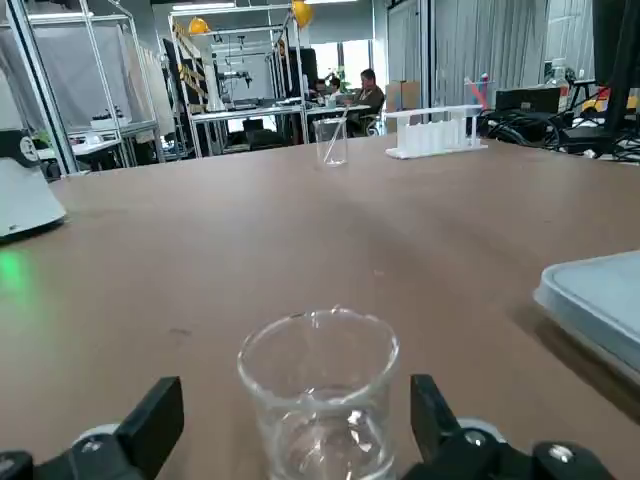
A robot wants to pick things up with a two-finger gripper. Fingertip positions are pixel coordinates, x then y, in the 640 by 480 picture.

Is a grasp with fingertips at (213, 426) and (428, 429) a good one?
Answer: Yes

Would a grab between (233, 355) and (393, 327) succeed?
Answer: No

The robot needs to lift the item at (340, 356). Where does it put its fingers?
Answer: [[218, 419], [425, 391]]

